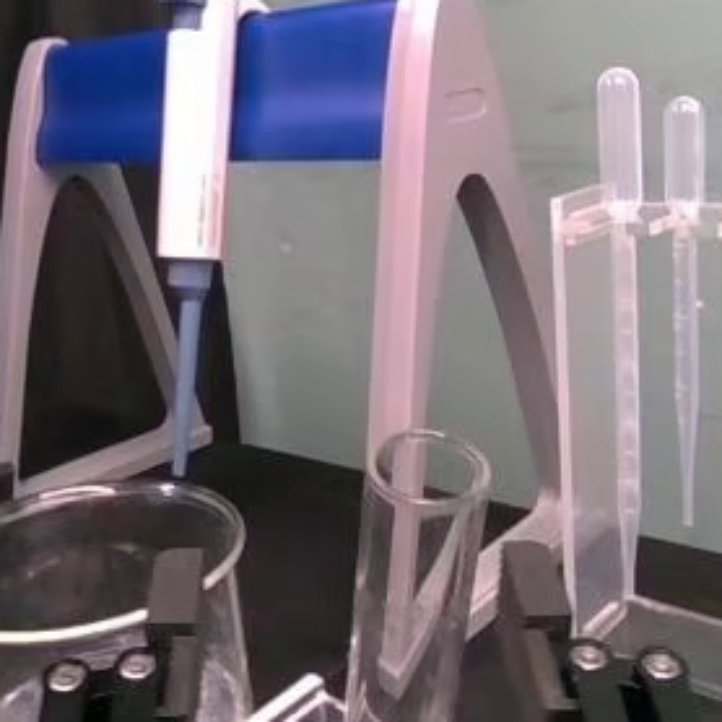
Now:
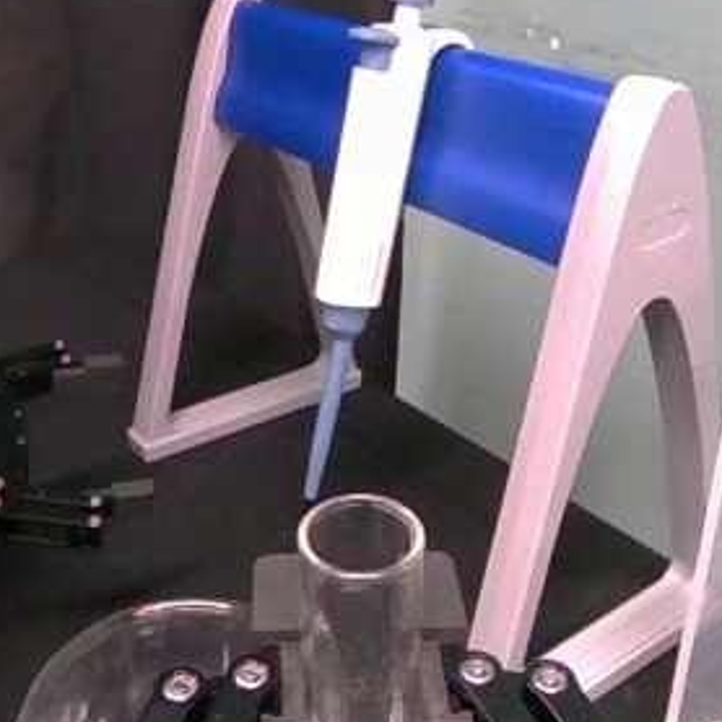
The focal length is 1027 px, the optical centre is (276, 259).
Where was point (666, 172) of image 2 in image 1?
[457, 48]
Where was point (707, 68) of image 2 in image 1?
hidden
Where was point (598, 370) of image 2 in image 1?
[433, 235]
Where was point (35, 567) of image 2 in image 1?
out of view
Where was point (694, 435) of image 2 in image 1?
[532, 332]
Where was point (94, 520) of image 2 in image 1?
out of view
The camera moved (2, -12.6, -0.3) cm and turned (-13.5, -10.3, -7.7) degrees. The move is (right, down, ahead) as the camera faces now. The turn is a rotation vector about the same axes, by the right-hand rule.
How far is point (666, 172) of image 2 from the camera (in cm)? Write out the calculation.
In image 1: (457, 48)
Lens distortion: small
With the camera's turn undone = (457, 48) rotated by (13.5, 10.3, 7.7) degrees = (729, -198)
Shift in y = -198 − 172 = -370 px
Pixels from centre = -198 − 259 = -457 px
Depth = (focal length × move down − pixels from centre × move ahead) ÷ shift = (1027 × (-12.6) − (-457) × (-0.3)) ÷ (-370) = (-12940.2 − 137.1) ÷ (-370) = -13077.3 ÷ (-370) = 35.3 cm
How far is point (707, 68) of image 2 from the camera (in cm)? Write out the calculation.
In image 1: hidden, so can't triangulate
Depth ≈ 76.7 cm
